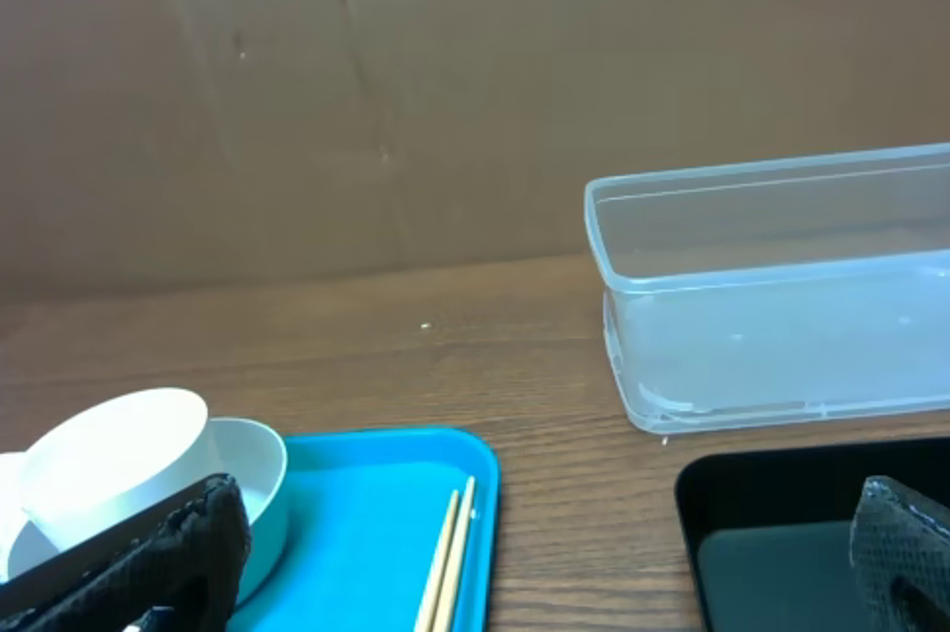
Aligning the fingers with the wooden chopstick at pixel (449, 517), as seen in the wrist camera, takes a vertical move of 18.2 centimetres down.
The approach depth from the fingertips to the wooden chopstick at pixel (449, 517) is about 17.9 centimetres.
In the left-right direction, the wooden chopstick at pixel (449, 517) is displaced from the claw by 5.2 centimetres left.
